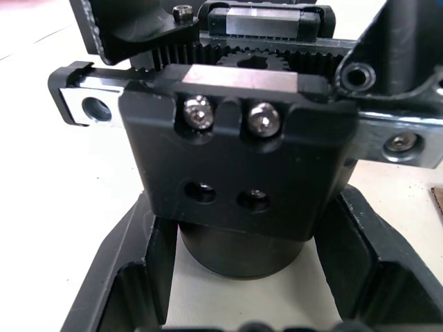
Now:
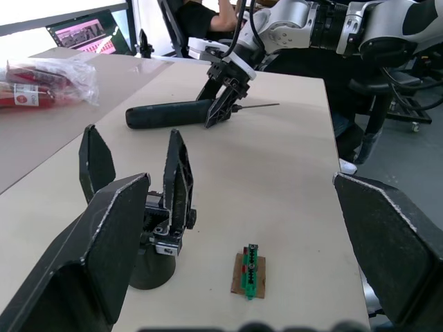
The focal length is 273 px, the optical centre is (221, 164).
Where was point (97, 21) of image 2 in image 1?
out of view
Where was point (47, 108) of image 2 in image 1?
out of view
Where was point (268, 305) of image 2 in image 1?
out of view
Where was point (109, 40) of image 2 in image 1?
out of view
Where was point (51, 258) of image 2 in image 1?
on the gripper
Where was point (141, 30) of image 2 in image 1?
out of view
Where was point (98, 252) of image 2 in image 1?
on the gripper
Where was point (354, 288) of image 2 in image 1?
out of view
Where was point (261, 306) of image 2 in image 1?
out of view
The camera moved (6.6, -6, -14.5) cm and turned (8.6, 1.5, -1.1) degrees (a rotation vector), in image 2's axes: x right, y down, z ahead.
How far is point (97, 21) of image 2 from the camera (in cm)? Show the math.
In image 1: out of view, so can't triangulate
Estimated depth ~ 98.3 cm
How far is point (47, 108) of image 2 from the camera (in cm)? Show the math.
In image 1: out of view, so can't triangulate
Estimated depth ~ 49.7 cm
